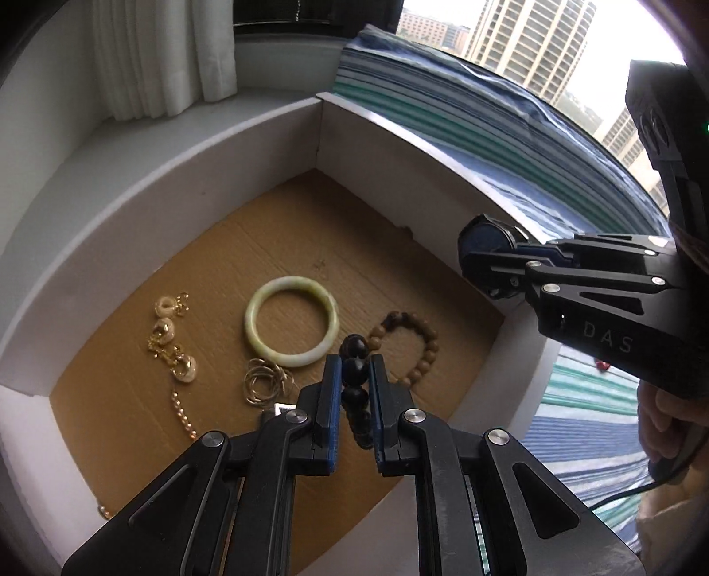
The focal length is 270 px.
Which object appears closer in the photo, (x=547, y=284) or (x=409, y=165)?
(x=547, y=284)

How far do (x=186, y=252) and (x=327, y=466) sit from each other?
0.257m

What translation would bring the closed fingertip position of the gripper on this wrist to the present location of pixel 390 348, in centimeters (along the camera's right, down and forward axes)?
(3.2, 1.2, 9.8)

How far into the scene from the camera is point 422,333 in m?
0.239

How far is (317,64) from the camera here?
0.370 meters

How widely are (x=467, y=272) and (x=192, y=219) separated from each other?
24.5cm

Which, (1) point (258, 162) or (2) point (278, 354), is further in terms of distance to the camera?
(1) point (258, 162)

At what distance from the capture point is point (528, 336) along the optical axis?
0.586 feet

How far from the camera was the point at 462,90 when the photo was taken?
0.341 meters

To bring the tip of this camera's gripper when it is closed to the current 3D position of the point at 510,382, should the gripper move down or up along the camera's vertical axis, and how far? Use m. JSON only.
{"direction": "down", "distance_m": 0.026}

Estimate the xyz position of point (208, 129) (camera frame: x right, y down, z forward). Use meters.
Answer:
(-0.242, -0.276, 0.352)

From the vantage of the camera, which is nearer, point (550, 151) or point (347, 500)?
point (347, 500)

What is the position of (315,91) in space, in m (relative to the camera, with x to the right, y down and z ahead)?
(-0.071, -0.391, 0.420)

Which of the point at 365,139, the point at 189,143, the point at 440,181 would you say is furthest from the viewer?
the point at 189,143

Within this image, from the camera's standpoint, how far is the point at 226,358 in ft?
0.671

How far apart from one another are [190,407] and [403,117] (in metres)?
0.509

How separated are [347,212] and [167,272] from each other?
202 mm

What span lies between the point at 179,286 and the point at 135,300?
5.4 cm

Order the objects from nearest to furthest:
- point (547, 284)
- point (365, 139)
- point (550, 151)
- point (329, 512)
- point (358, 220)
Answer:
point (547, 284) < point (329, 512) < point (365, 139) < point (358, 220) < point (550, 151)

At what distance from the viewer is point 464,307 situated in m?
0.258

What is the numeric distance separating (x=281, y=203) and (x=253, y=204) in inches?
1.25

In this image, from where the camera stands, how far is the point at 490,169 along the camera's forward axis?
1.301 ft

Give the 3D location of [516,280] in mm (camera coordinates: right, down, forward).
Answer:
(87, -7, 127)

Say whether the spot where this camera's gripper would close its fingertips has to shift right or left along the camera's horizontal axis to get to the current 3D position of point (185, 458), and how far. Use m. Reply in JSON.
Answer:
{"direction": "left", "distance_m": 0.043}

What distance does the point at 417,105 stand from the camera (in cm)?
38.2

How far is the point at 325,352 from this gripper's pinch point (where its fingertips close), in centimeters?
8.5

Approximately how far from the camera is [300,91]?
428 millimetres
